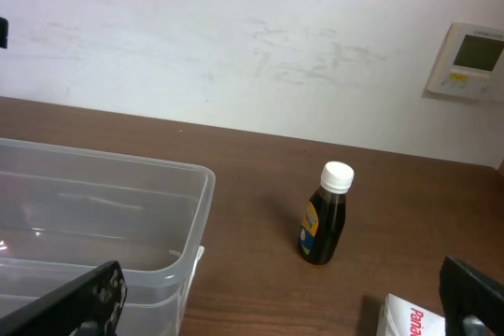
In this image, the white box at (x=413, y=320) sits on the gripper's right.
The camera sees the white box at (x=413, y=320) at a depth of 25.7 centimeters.
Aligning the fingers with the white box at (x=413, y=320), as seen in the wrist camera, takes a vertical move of 15.5 centimeters down.
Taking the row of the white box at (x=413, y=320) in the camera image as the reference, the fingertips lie above it.
